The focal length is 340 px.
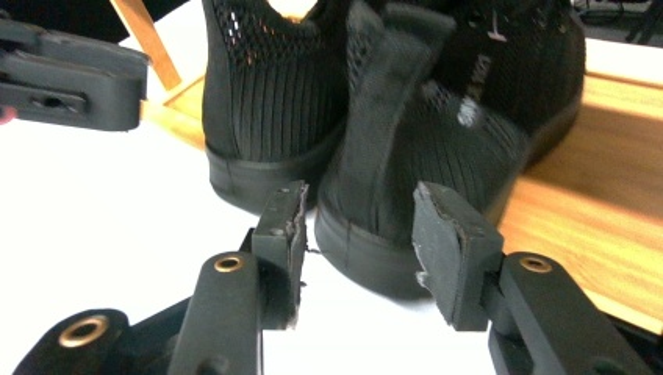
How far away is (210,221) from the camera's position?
0.733ft

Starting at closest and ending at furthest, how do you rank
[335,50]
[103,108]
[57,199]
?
[103,108]
[335,50]
[57,199]

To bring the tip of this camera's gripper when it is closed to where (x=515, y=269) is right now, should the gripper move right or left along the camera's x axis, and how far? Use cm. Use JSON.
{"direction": "right", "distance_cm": 2.7}

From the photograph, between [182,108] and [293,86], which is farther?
[182,108]

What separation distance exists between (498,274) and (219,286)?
0.06 meters

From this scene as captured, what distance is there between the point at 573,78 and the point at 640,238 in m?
0.10

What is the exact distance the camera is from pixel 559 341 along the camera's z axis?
4.9cm

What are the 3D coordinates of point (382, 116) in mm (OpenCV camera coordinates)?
(20, -28, 134)

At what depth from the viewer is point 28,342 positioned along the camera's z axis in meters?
0.18

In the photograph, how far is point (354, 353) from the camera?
16.2cm

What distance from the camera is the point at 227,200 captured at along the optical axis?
0.21m

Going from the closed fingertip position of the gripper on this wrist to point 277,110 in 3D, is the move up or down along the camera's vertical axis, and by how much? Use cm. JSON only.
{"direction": "up", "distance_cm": 4.8}

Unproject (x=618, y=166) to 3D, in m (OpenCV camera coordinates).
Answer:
(0.175, -0.013, 0.206)

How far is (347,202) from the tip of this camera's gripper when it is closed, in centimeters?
3.9

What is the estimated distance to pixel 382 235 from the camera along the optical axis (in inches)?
5.75

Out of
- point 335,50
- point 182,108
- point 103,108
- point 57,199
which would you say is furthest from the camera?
point 182,108

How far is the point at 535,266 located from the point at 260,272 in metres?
0.06

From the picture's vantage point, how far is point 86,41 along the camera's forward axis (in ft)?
0.50

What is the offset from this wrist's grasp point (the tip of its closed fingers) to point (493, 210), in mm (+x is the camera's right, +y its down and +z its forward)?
(64, 4, 40)

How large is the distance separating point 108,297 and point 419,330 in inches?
6.92

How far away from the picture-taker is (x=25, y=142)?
30.4 centimetres

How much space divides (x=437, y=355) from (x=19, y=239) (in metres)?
0.28

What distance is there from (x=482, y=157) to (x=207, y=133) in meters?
0.15

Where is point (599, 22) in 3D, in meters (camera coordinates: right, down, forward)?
(0.879, -0.539, 1.104)

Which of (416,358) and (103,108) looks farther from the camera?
(416,358)

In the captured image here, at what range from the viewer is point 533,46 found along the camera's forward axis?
18.8 centimetres
